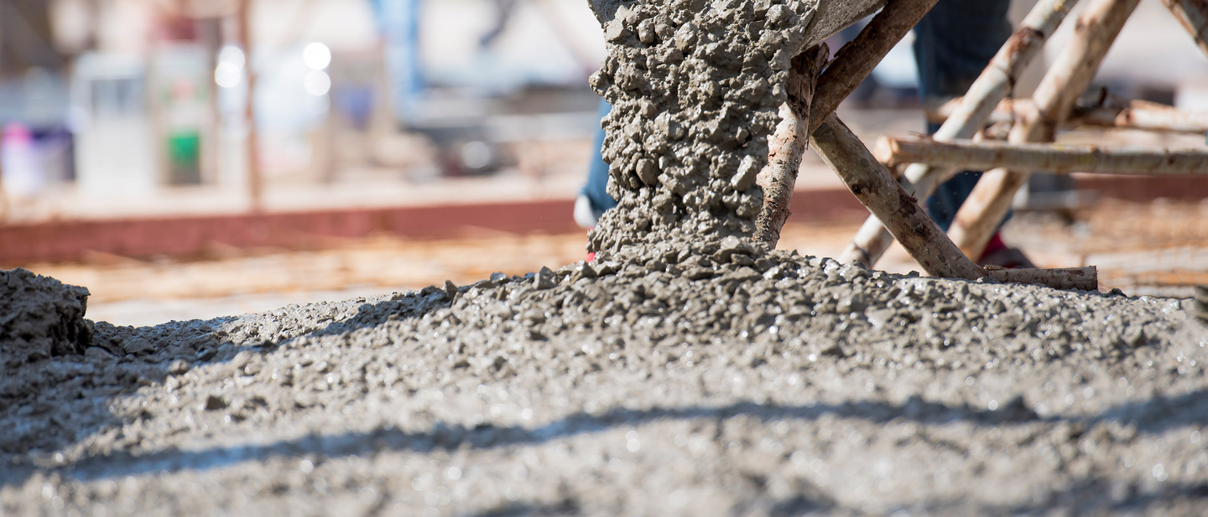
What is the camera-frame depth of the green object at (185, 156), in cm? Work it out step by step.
Edges: (182, 127), (185, 185)
Actual size across the view ≈ 18.1 cm
Size in the image = √((185 - 182)² + (185 - 127)²) = 58 px
Focal length ≈ 5210 px
Distance from the camera = focal length × actual size / size in the image = 5210 × 18.1 / 58 = 1625.9 cm
